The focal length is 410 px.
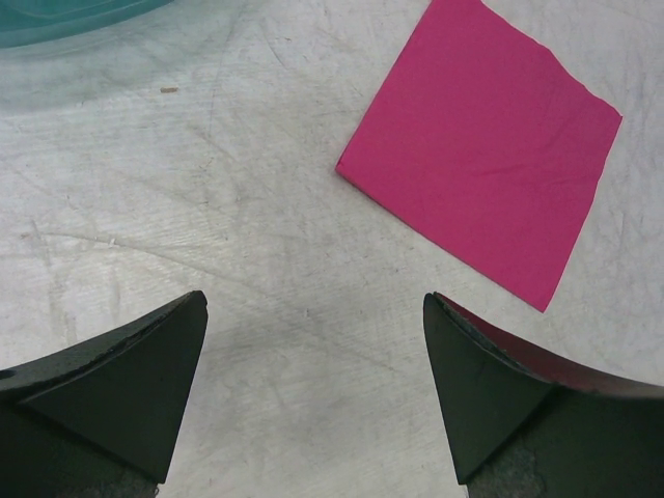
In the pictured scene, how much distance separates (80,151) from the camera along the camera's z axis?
0.24 meters

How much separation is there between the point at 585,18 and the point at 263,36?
0.30 meters

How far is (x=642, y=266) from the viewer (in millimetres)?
354

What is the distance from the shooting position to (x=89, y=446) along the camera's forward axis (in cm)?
7.8

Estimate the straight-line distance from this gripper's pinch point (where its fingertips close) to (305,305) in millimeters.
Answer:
124

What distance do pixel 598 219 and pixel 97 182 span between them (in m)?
0.39

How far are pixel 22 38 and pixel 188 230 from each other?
14.6cm

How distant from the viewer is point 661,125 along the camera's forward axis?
1.240 feet

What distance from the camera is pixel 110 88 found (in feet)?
0.83

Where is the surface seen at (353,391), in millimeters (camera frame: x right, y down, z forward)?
(16, 93, 275)

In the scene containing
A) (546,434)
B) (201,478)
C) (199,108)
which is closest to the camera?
(546,434)

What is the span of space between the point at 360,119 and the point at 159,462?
0.827 ft

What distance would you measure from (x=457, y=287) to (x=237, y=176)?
0.18 meters

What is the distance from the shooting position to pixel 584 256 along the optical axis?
33.8 centimetres

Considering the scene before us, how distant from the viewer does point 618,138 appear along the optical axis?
36.2 centimetres

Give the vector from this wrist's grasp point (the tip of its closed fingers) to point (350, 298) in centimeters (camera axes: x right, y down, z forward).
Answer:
(1.9, 1.3, 13.1)

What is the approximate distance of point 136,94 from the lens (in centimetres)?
25.7

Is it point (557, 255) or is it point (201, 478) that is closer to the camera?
point (201, 478)

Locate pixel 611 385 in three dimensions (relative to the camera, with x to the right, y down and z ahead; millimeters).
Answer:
(48, 23, 69)

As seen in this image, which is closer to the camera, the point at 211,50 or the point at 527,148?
the point at 211,50

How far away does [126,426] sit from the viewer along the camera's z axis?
0.301 ft

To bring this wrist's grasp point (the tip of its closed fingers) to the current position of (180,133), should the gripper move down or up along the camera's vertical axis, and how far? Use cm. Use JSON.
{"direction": "up", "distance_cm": 9.5}

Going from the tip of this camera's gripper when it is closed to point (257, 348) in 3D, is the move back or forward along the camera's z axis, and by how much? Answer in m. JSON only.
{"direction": "forward", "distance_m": 0.112}

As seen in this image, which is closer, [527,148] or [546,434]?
[546,434]

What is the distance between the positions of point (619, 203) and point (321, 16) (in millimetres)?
298

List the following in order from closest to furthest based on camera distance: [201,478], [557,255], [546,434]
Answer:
[546,434] < [201,478] < [557,255]

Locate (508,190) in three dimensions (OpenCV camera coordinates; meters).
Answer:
(0.143, -0.050, 0.323)
